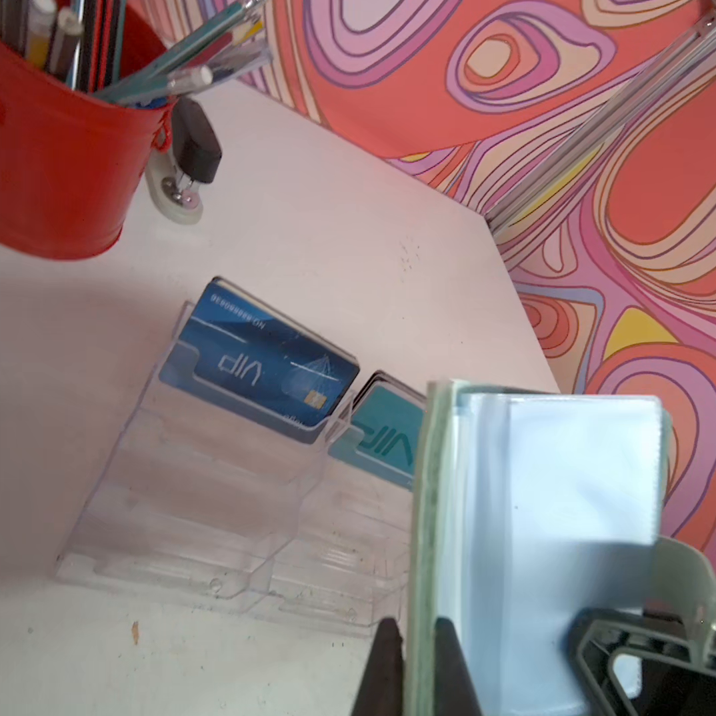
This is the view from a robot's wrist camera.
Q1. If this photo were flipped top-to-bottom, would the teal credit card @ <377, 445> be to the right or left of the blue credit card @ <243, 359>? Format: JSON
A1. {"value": "right"}

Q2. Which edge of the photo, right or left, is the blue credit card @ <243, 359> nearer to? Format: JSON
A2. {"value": "left"}

